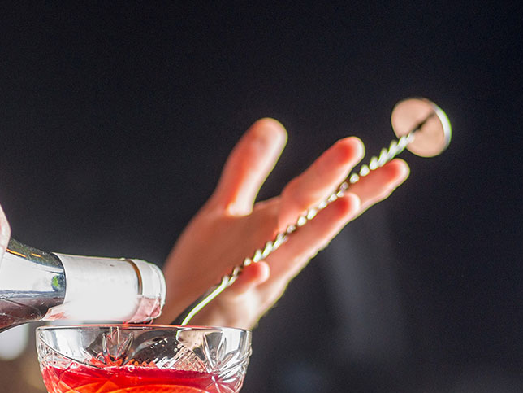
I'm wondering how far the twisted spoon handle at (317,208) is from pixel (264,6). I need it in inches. 13.4
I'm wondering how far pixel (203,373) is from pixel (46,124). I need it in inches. 13.9
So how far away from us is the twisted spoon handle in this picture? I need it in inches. 32.2
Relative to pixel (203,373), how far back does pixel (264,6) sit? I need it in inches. 16.2
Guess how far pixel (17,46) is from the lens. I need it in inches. 38.3
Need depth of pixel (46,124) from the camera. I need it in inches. 39.1
